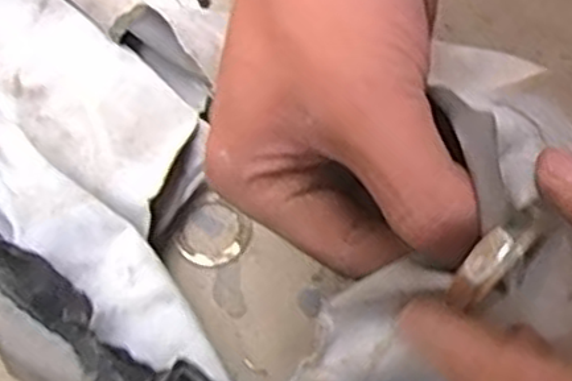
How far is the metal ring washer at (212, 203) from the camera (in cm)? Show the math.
Edge pixels: (235, 209), (192, 265)
True size ≈ 3.1 cm
Size in pixels = sqrt((235 - 192)^2 + (265 - 209)^2) = 71 px
Focal length ≈ 830 px
Depth = focal length * true size / size in pixels = 830 * 3.1 / 71 = 36.2 cm
